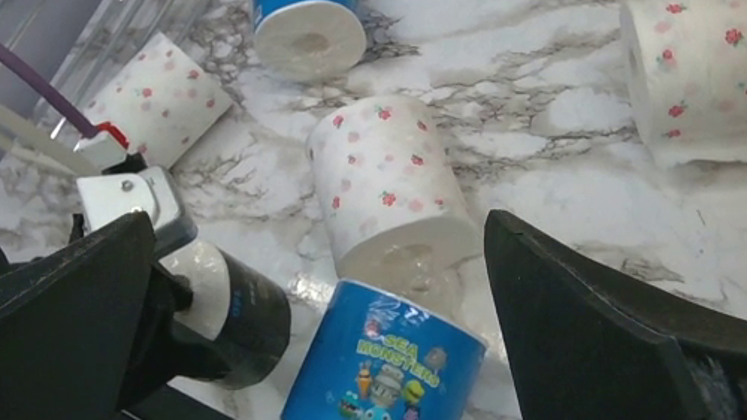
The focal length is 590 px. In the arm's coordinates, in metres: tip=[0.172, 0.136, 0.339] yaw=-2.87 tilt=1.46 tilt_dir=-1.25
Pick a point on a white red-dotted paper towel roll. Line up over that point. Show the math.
White red-dotted paper towel roll: pixel (717, 54)
Spot straight below the gripper: (520, 418)
Gap right in the image ≈ 0.172 m
Gap up in the image ≈ 0.184 m
Image right, in the arm's axes = (cos(yaw), sin(yaw)) = (cos(-2.87), sin(-2.87)) = (-0.963, -0.268)
Image up, in the arm's axes = (-sin(yaw), cos(yaw)) = (0.268, -0.963)
Move = gap right × image right + gap up × image up = 0.172 × (-0.963, -0.268) + 0.184 × (0.268, -0.963) = (-0.116, -0.223) m
Goal = tip + move = (0.172, 0.136) + (-0.116, -0.223) = (0.056, -0.087) m
Length of the move = √((-0.116)² + (-0.223)²) = 0.251 m
Lined up to begin with (within 0.02 m)? 0.251 ≥ 0.02, so no
